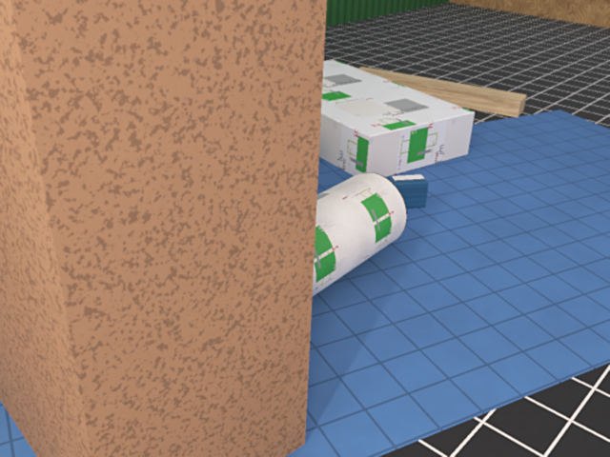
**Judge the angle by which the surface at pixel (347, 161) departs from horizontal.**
About 90 degrees

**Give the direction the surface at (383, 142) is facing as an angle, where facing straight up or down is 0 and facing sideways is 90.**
About 90 degrees

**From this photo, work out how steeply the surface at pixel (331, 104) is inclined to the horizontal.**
About 0 degrees

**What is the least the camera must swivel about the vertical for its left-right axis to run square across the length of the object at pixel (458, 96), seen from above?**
About 62 degrees

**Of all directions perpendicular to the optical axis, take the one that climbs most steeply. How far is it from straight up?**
About 29 degrees

